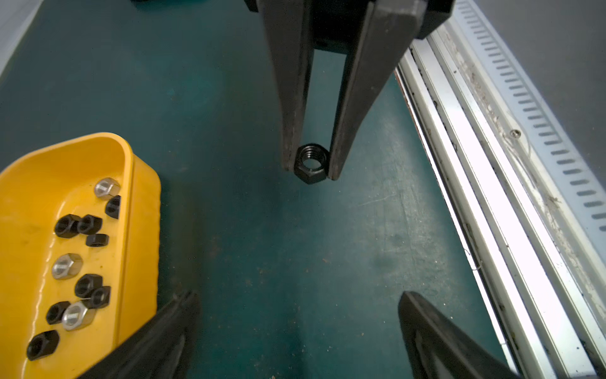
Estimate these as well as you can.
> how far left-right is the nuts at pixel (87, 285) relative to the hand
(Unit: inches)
9.1 inches to the left
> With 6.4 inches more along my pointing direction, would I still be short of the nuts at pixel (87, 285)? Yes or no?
no
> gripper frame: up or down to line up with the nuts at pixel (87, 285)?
down
